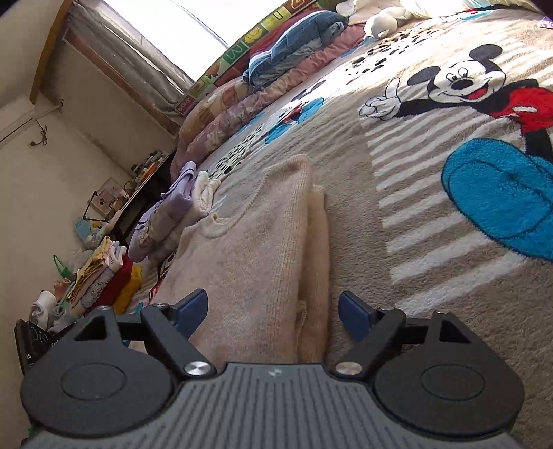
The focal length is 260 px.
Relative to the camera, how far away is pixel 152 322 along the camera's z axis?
0.076 metres

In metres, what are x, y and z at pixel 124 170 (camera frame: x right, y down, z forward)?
(-1.434, -0.602, 2.148)

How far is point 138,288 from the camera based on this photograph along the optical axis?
585 mm

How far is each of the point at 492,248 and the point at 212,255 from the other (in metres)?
0.221

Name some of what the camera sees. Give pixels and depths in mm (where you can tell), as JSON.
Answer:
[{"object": "beige sweater", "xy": [248, 241], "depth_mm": 200}, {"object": "shelf clutter", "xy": [144, 165]}]

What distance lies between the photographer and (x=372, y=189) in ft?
0.691

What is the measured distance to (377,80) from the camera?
0.365 metres

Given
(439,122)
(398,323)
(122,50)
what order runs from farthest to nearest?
1. (122,50)
2. (439,122)
3. (398,323)

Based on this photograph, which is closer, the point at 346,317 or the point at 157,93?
the point at 346,317

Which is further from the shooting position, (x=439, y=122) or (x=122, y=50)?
(x=122, y=50)

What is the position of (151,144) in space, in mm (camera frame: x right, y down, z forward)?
(-1025, -752, 1918)

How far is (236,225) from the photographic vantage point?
238mm

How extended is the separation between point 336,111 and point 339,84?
0.652 feet

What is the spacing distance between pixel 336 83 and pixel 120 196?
74.90 inches

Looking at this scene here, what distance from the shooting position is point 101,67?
139.5 cm

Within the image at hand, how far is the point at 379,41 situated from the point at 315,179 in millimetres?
657

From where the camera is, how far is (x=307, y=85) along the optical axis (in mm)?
806

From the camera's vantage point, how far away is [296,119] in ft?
1.844
